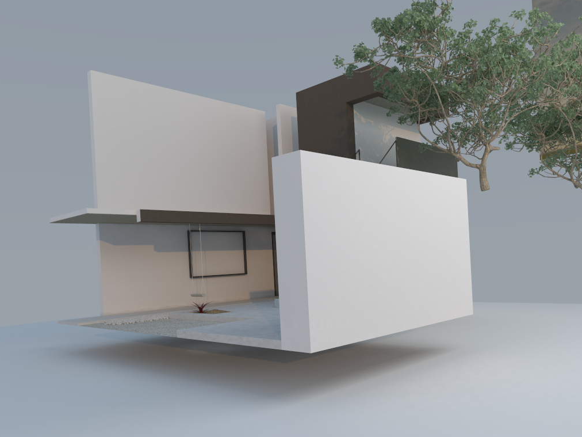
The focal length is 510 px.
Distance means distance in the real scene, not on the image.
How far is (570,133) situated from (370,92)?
7.36 metres

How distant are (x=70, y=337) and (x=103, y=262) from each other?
309cm

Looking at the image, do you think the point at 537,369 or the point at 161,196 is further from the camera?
the point at 161,196

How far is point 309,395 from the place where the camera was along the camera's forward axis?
6306 mm

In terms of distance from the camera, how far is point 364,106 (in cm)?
1402

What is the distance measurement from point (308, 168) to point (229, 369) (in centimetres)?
390

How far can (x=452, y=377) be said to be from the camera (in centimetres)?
683

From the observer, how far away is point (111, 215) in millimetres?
10577

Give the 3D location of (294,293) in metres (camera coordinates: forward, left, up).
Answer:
(5.98, -0.04, -0.89)

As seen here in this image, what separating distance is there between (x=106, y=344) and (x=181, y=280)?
2550 mm

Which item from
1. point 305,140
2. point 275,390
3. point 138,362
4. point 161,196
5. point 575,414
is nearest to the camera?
point 575,414

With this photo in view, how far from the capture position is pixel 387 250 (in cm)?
706

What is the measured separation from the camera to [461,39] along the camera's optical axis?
9.91 meters

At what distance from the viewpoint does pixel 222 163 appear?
1488 centimetres

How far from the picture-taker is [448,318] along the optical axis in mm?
8140

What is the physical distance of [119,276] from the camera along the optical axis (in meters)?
12.2

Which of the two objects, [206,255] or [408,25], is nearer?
[408,25]

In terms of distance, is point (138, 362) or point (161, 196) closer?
point (138, 362)

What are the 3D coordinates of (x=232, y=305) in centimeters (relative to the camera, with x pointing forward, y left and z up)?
(1216, 141, -210)

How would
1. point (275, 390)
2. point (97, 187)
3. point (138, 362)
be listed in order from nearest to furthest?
point (275, 390), point (138, 362), point (97, 187)

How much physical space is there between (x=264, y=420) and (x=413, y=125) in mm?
12226

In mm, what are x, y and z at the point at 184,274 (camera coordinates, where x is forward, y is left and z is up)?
(13535, 2860, -1494)

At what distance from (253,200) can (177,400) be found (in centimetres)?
965
